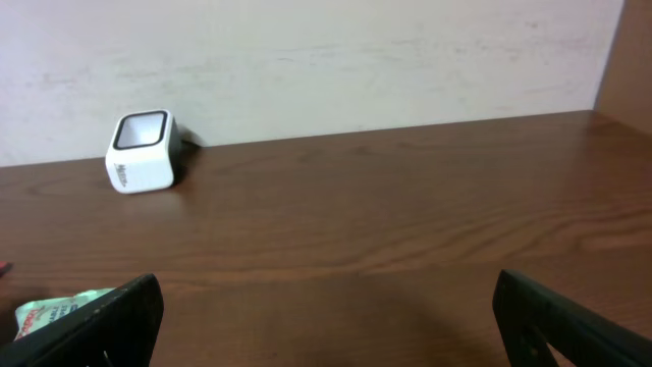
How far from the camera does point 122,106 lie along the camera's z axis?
0.563 meters

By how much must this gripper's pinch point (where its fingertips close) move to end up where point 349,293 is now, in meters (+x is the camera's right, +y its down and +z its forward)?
(0.024, 0.065, 0.203)

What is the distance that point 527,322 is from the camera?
8.0 centimetres

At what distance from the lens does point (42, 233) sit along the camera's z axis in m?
0.417

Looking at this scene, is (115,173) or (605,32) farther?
(605,32)

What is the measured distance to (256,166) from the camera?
52.4 cm

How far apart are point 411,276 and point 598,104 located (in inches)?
22.26

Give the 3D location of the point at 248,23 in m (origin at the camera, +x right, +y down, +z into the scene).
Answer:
(-0.115, -0.243, 0.507)

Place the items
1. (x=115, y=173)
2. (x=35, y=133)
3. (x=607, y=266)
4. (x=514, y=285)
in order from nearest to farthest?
(x=514, y=285), (x=607, y=266), (x=115, y=173), (x=35, y=133)

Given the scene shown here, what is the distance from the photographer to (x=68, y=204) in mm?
473

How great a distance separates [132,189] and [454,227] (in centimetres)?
43.4

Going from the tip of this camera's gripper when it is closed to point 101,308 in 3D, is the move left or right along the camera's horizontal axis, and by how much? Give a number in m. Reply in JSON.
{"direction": "left", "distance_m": 0.049}

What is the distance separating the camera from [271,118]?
23.22 inches

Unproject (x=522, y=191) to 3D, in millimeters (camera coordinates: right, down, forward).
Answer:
(247, 11, 408)

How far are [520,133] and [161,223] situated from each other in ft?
1.852

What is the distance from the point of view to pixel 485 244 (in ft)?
1.100

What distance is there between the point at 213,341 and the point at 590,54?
718 millimetres

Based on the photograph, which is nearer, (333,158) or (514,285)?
(514,285)

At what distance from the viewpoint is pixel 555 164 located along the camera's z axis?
454 mm

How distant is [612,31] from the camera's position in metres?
0.549

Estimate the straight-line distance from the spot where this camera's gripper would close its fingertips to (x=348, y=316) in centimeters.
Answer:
19.9

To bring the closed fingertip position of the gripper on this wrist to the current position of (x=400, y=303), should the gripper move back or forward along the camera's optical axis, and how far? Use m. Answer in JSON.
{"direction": "forward", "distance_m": 0.188}

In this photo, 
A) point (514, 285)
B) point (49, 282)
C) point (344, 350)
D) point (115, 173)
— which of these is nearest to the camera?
point (514, 285)

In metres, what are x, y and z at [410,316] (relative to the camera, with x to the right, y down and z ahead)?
(0.071, 0.110, 0.271)

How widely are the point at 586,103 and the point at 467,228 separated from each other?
1.522 ft

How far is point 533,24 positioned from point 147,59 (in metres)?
0.628
